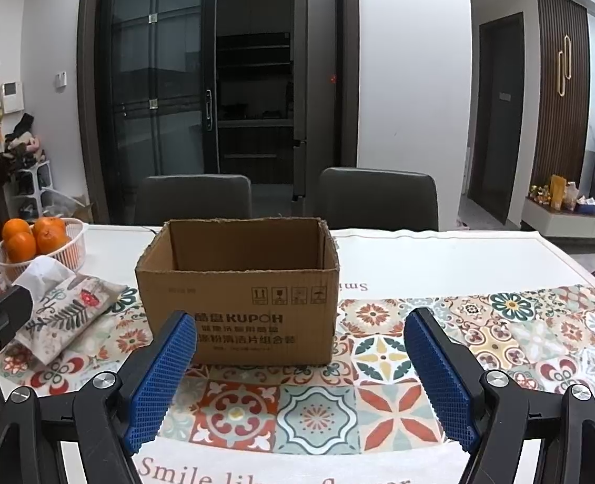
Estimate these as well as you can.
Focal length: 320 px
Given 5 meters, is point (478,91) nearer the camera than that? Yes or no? Yes
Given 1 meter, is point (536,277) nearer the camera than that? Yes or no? Yes
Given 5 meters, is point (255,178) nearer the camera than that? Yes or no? Yes
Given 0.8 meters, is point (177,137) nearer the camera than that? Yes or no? No
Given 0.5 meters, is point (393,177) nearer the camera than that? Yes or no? No
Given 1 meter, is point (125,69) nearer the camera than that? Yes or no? No
